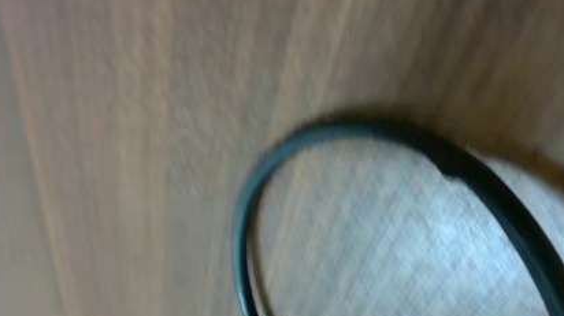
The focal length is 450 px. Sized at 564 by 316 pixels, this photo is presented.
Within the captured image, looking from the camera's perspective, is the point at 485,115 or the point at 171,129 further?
the point at 171,129

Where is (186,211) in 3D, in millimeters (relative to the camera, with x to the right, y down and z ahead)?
(-40, 23, 196)

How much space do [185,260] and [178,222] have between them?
21mm

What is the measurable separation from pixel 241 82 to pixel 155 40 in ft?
0.164

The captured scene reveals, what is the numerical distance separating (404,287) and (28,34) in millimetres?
260

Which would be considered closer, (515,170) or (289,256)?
(515,170)

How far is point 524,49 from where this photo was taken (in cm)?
7.7

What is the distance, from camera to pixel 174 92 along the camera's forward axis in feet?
0.567

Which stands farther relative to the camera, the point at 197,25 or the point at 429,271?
the point at 197,25

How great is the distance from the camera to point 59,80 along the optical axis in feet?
0.856

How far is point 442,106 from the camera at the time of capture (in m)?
0.092

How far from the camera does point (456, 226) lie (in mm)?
97

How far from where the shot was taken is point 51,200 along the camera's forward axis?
0.363 metres

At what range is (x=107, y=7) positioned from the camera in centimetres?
19.1

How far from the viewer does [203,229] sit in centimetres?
19.0

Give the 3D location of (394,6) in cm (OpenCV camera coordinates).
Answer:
(2.4, -3.2, 9.4)

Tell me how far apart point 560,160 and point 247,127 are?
0.307 feet

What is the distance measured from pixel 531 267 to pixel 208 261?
0.144 metres

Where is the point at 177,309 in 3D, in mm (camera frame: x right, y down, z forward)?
(-56, 83, 244)

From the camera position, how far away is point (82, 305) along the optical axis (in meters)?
0.410

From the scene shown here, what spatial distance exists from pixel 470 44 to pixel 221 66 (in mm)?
84

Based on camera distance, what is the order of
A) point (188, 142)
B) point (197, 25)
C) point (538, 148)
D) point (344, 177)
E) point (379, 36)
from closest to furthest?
point (538, 148) < point (379, 36) < point (344, 177) < point (197, 25) < point (188, 142)

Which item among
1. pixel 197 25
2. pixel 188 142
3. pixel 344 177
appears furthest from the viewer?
pixel 188 142
